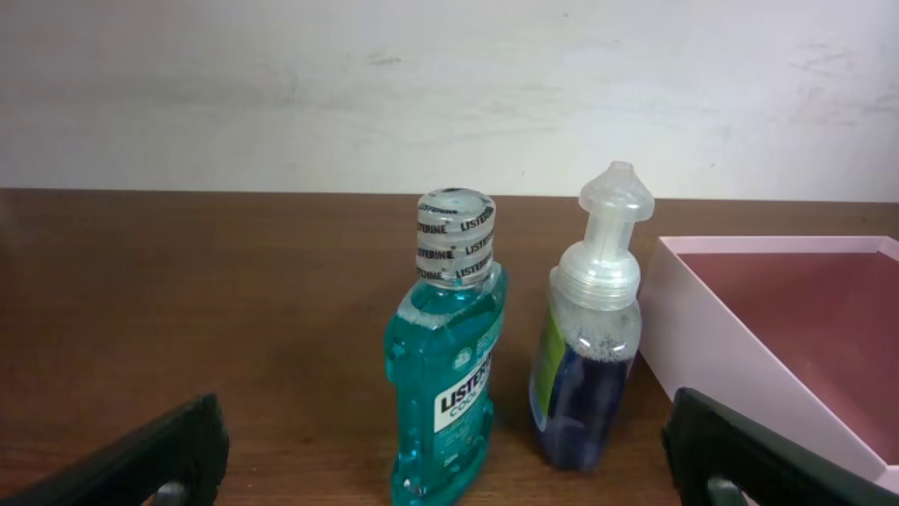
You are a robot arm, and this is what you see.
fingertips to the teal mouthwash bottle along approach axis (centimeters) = 8.0
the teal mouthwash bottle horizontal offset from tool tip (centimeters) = 0.2 to the left
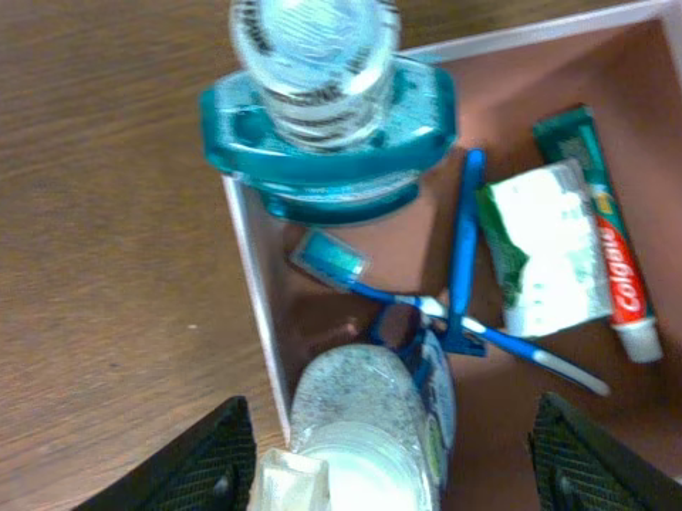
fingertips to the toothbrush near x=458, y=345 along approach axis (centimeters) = 13.4
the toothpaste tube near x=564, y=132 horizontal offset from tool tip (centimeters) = 9.6 to the right
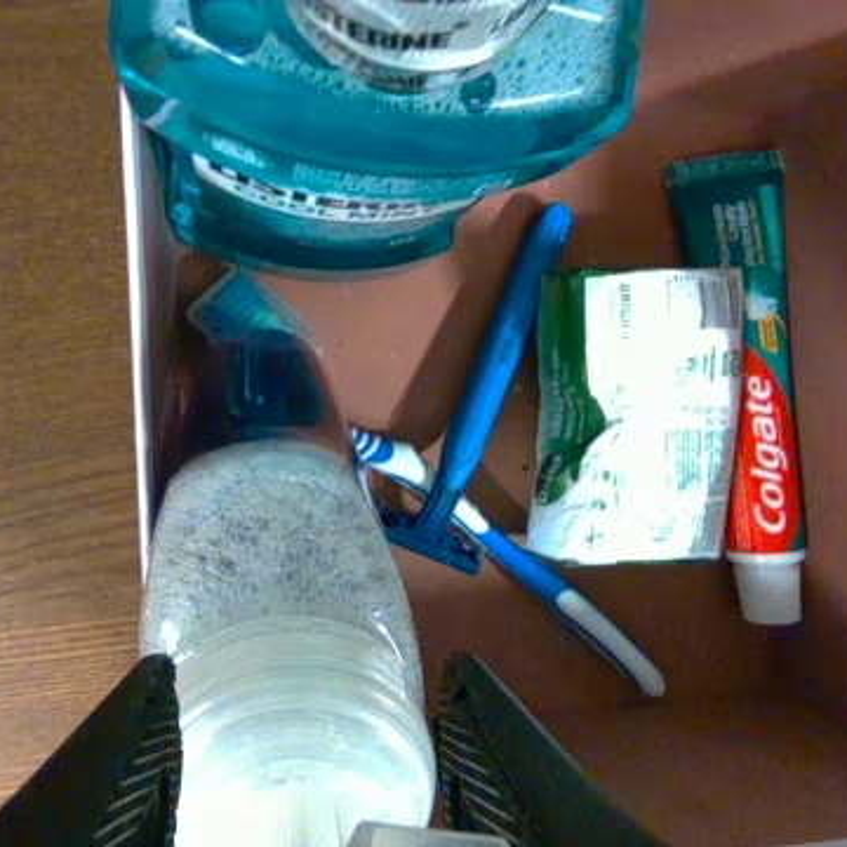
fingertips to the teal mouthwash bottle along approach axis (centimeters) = 3.8
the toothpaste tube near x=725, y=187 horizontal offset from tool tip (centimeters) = 12.6 to the right
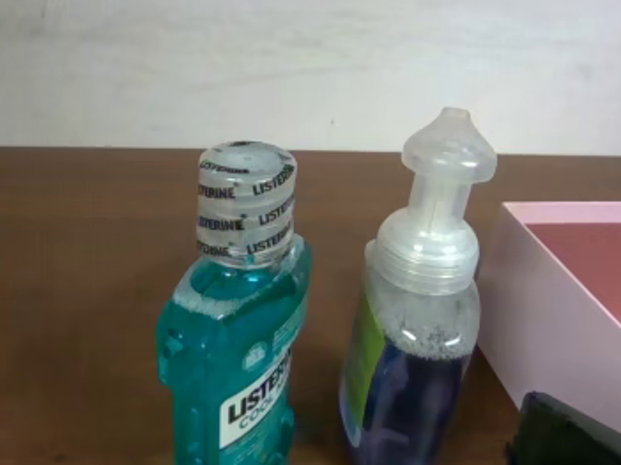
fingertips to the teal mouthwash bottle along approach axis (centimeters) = 7.9
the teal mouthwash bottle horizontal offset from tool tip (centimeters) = 0.2 to the left
